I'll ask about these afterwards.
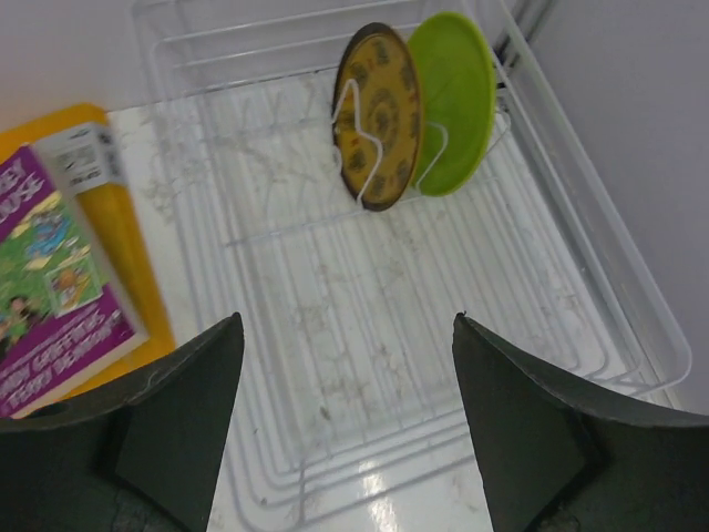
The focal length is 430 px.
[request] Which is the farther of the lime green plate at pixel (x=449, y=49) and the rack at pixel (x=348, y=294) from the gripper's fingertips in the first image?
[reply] The lime green plate.
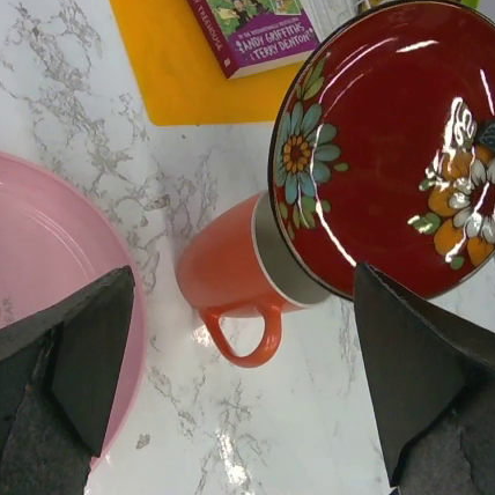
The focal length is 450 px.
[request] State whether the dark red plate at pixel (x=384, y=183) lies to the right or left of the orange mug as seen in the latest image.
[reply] Right.
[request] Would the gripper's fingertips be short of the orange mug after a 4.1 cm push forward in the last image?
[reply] Yes.
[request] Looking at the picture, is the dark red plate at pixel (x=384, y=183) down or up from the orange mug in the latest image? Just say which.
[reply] Up.
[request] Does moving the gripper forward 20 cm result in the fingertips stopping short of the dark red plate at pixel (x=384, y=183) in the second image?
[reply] No.
